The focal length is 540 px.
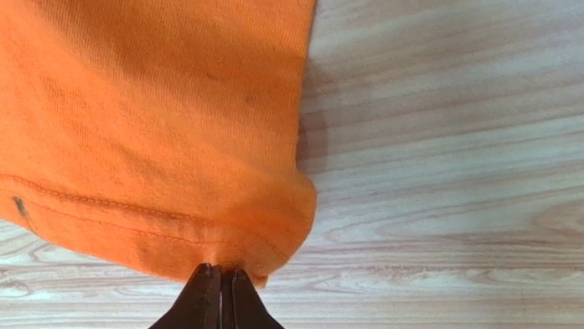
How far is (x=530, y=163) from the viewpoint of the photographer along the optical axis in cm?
13.7

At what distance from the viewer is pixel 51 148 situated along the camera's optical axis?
0.531ft

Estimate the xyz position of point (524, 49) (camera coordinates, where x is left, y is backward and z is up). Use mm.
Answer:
(-48, -122, 24)

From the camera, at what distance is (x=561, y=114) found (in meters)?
0.129

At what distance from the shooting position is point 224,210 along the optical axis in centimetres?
15.8

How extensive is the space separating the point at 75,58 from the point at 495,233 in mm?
119

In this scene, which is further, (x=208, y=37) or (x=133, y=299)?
(x=133, y=299)

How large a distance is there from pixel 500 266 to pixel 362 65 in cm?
7.2

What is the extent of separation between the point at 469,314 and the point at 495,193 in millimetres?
47

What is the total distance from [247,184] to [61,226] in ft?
0.242

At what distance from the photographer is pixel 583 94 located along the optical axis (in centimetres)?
12.6

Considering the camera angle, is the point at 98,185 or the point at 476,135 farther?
the point at 98,185

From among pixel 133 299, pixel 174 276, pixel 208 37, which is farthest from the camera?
pixel 133 299

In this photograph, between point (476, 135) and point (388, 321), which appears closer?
point (476, 135)

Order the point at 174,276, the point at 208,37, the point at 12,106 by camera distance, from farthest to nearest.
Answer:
1. the point at 174,276
2. the point at 12,106
3. the point at 208,37

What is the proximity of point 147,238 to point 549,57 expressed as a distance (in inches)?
4.72

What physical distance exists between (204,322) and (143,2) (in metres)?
0.076

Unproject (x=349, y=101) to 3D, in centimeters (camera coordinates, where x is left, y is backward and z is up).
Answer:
(-1.4, -13.7, 1.5)

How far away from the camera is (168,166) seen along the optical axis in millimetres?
154

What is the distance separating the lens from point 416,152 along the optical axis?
14.2 centimetres

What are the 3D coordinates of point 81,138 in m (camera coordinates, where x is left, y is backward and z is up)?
(0.063, -0.156, 0.008)

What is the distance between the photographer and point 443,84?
0.130 meters

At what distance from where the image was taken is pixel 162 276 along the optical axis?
7.17 inches
